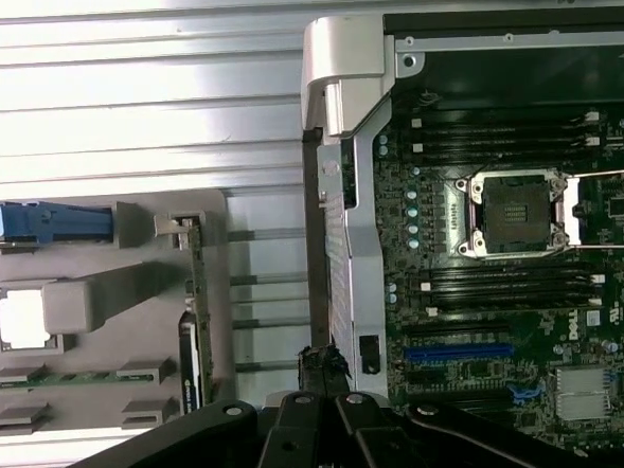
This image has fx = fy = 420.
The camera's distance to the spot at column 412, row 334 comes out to 35.8 cm.
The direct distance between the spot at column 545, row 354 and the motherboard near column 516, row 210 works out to 12.9 cm.
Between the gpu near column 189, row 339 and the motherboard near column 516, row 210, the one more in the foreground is the gpu.
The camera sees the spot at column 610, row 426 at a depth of 36.9 cm.
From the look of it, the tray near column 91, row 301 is 22.6 cm from the camera.
